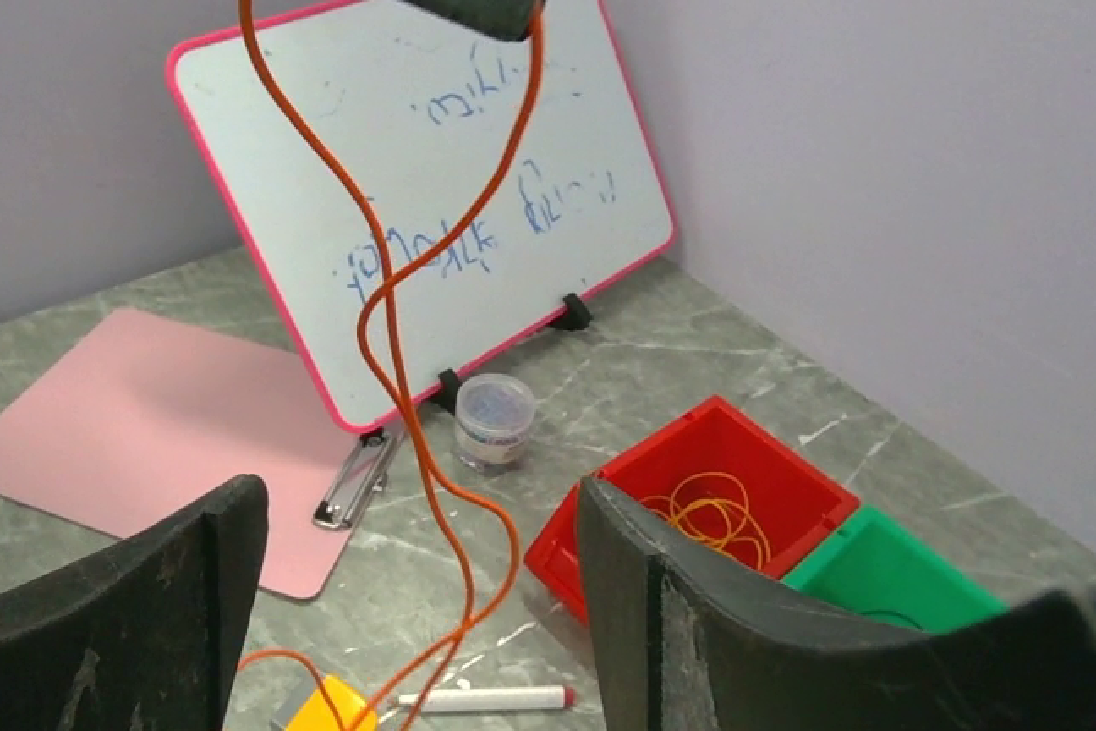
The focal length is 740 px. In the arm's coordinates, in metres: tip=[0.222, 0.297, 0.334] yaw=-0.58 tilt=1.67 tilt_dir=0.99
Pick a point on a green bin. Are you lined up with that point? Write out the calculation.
Green bin: pixel (875, 574)
Spot straight below the gripper: below the picture
Error right in the picture: about 0.293 m
Error up in the picture: about 0.166 m
Picture right, in the arm's axes = (cos(yaw), sin(yaw)) = (cos(-0.58), sin(-0.58)) = (0.836, -0.548)
Picture up, in the arm's axes = (-sin(yaw), cos(yaw)) = (0.548, 0.836)
Move = error right * picture right + error up * picture up = 0.293 * (0.836, -0.548) + 0.166 * (0.548, 0.836) = (0.336, -0.022) m
Target = tip + move = (0.222, 0.297) + (0.336, -0.022) = (0.558, 0.275) m
Distance to move = sqrt(0.336^2 + (-0.022)^2) = 0.337 m
Lined up (within 0.02 m)? 0.337 >= 0.02, so no
